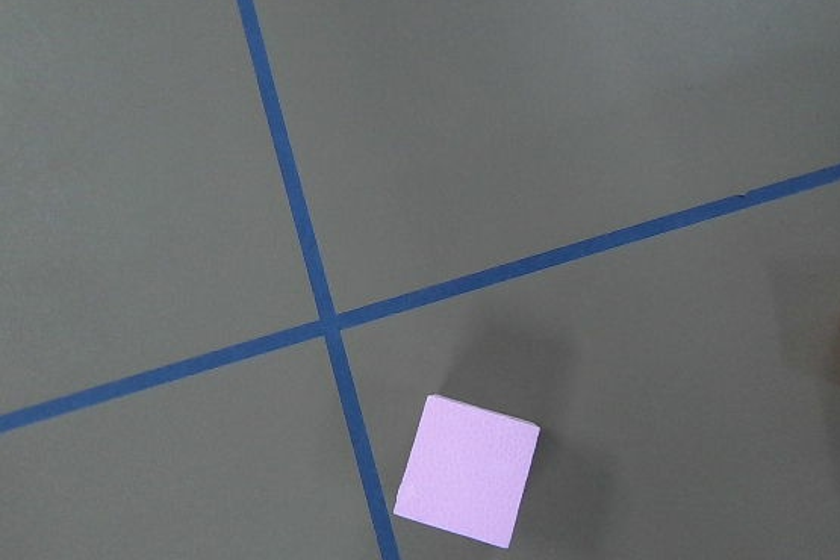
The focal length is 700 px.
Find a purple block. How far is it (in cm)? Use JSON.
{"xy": [469, 462], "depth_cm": 35.3}
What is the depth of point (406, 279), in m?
0.434
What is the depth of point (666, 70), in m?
0.457
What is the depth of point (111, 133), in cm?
44.7
